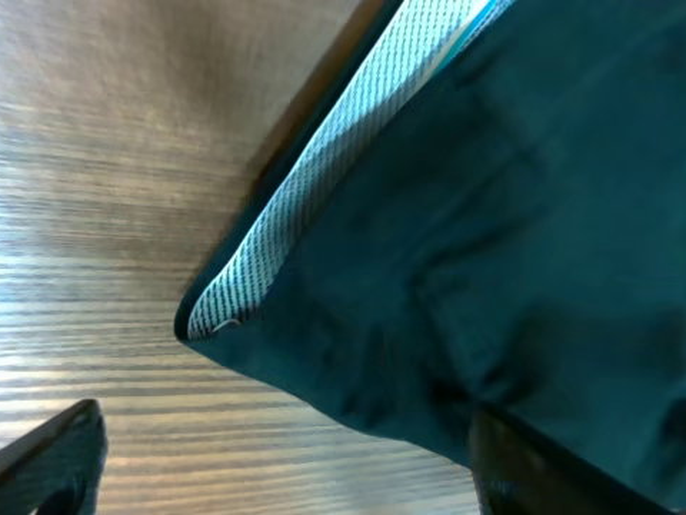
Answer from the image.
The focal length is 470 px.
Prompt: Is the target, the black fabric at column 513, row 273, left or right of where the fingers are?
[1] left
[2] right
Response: [2] right

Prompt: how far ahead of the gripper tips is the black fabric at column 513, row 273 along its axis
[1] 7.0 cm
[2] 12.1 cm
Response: [1] 7.0 cm

